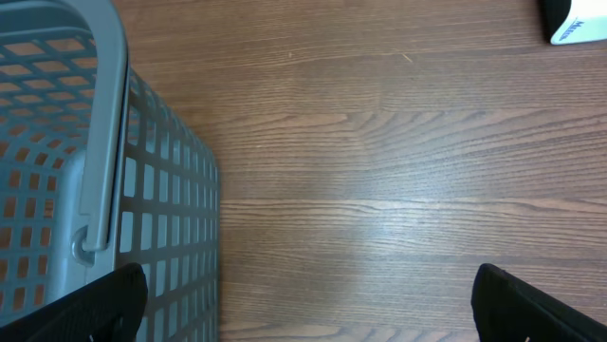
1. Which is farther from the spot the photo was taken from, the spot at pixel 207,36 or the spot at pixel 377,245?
It's the spot at pixel 207,36.
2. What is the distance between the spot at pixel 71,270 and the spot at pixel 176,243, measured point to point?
About 27.1 cm apart.
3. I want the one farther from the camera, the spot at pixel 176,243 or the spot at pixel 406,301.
Looks like the spot at pixel 406,301.
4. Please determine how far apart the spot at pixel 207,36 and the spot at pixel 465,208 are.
Around 46.4 cm.
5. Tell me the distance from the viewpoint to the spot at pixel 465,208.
Depth: 40.1 cm.
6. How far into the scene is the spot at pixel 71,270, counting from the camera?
About 42.6 cm.
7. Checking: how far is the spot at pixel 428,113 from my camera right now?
42.9 cm, roughly.
